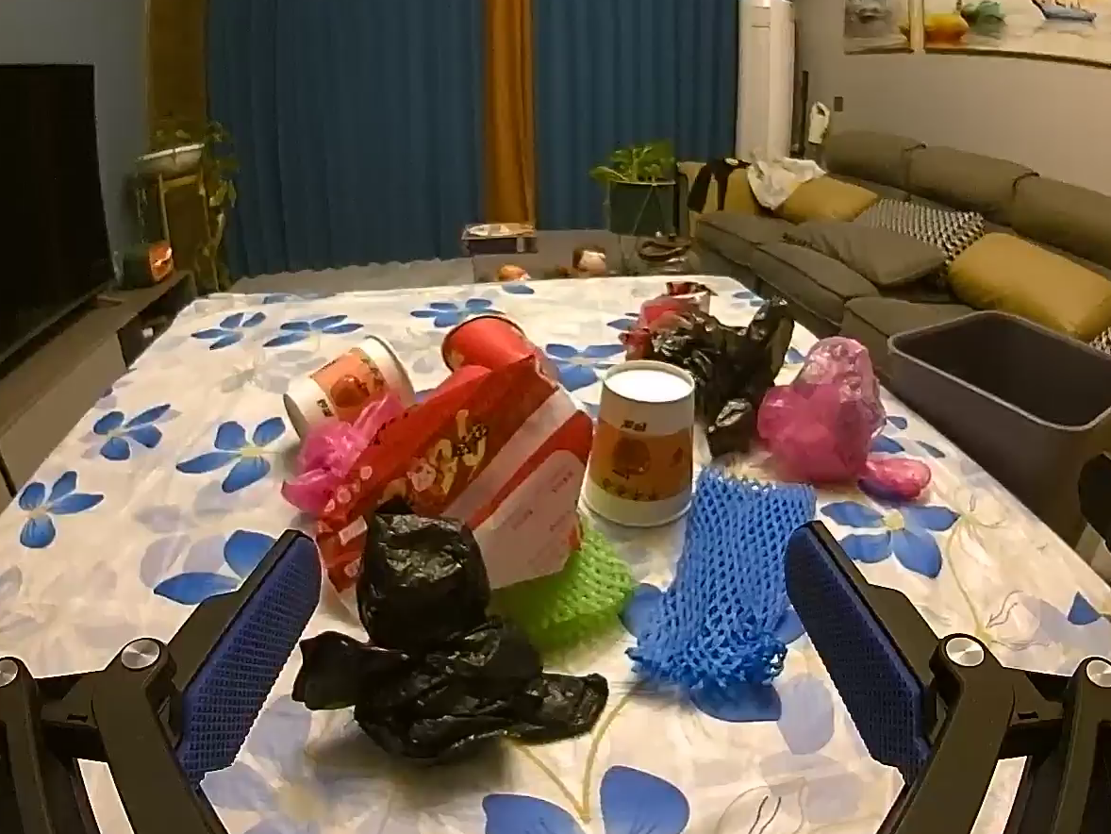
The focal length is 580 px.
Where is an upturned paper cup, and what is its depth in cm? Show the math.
Location: (639, 450)
Endpoints: (630, 528), (660, 362)
Span in pixels = √((660 − 630)² + (528 − 362)²) = 169 px
Actual span ≈ 10.0 cm
Distance from the camera = focal length × actual span / span in pixels = 580 × 10.0 / 169 = 34.3 cm
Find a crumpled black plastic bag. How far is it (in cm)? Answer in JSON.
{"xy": [437, 653], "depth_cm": 19.9}
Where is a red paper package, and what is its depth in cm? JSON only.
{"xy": [465, 474], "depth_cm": 26.5}
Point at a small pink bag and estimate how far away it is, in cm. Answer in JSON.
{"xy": [333, 464], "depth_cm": 31.0}
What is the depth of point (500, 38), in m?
2.880
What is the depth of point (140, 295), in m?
1.642
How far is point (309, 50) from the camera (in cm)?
269.2
